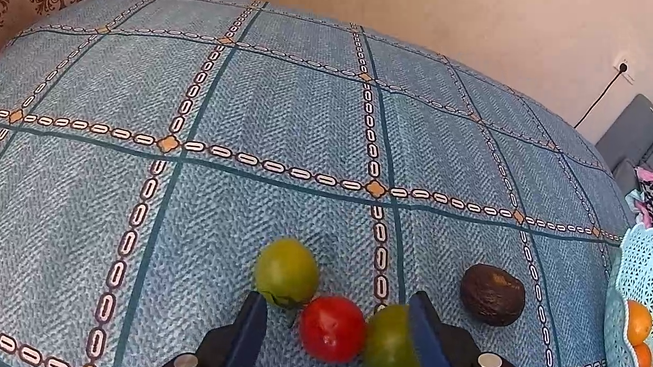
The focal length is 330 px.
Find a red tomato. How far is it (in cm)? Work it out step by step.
Pixel: (332, 335)
Opposite edges: (297, 327), (365, 331)
Span in pixels = √((365 − 297)² + (331 − 327)²) = 68 px
Real span ≈ 2.7 cm
Distance from the camera = focal length × real span / span in pixels = 330 × 2.7 / 68 = 13.1 cm
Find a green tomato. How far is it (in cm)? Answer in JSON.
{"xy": [391, 341], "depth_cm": 12.4}
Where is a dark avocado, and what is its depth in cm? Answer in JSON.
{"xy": [492, 302], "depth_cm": 15.5}
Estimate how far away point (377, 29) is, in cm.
92.8
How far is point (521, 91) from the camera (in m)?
1.048
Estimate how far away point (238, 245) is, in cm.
15.1
